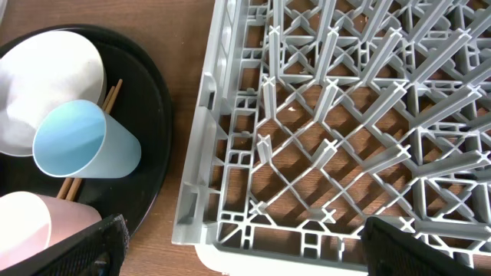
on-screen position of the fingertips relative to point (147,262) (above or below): above
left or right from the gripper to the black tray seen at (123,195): left
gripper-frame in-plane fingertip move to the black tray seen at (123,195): 14.5 centimeters left, 11.7 centimeters down
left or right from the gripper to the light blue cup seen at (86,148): left
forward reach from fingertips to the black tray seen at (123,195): 17.0 centimeters
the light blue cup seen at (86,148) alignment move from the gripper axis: 18.1 centimeters left, 5.8 centimeters down
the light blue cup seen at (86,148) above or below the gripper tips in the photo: above
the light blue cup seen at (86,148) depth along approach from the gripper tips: 18.0 centimeters
